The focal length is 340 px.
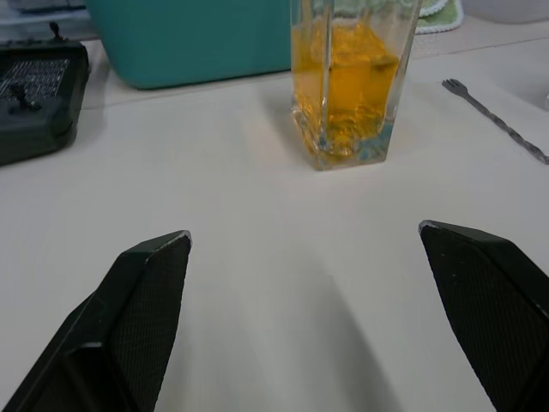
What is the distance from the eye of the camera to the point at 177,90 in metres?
0.345

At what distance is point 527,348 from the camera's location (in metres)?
0.061

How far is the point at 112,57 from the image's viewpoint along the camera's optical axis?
12.47 inches

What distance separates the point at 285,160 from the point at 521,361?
7.94 inches

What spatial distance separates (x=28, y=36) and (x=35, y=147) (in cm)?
27.4

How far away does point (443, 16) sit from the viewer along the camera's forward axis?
44.4 centimetres

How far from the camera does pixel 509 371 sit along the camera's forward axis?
0.064 m

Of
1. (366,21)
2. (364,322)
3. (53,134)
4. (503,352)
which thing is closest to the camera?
(503,352)

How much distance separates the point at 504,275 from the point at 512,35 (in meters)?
0.486

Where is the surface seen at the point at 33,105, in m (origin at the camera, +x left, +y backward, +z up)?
(0.188, -0.262, 0.078)

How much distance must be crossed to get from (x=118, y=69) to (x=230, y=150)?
0.159m

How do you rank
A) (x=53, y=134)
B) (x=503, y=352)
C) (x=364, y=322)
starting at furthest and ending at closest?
(x=53, y=134)
(x=364, y=322)
(x=503, y=352)

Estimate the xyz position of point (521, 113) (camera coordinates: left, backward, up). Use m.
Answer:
(-0.207, -0.278, 0.076)

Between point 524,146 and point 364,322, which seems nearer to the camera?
point 364,322

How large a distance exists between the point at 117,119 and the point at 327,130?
20.3 centimetres

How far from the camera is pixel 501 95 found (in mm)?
301

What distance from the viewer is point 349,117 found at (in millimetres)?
218

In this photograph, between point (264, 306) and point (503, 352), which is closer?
point (503, 352)

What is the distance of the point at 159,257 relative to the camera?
0.079 m

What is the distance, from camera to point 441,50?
1.287ft

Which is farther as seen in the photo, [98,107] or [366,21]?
[98,107]

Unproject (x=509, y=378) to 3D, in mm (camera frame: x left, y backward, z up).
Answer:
(-45, -64, -33)

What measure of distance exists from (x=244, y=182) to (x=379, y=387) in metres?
0.147
